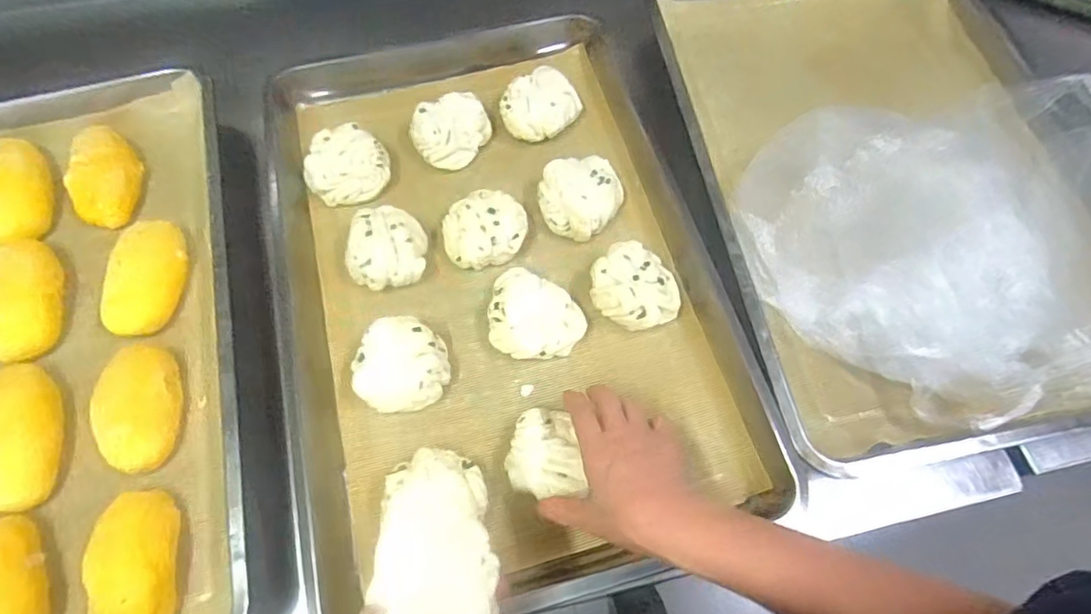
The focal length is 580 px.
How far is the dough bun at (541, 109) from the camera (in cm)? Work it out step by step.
Edges: (502, 123), (574, 87)
Actual span ~ 9.0 cm
Apparent span = sqrt((574 - 502)**2 + (123 - 87)**2) = 80 px
Depth = focal length * actual span / apparent span = 580 * 9.0 / 80 = 65.2 cm
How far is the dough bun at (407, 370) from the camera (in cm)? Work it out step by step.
Edges: (350, 365), (451, 365)
Actual span ~ 9.2 cm
Apparent span = 451 - 350 = 101 px
Depth = focal length * actual span / apparent span = 580 * 9.2 / 101 = 52.8 cm
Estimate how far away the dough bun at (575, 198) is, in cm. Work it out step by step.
Edges: (537, 195), (624, 195)
Actual span ~ 9.0 cm
Apparent span = 624 - 537 = 87 px
Depth = focal length * actual span / apparent span = 580 * 9.0 / 87 = 60.0 cm
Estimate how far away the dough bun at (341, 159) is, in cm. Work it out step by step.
Edges: (303, 164), (390, 164)
Actual span ~ 9.3 cm
Apparent span = 390 - 303 = 87 px
Depth = focal length * actual span / apparent span = 580 * 9.3 / 87 = 62.0 cm
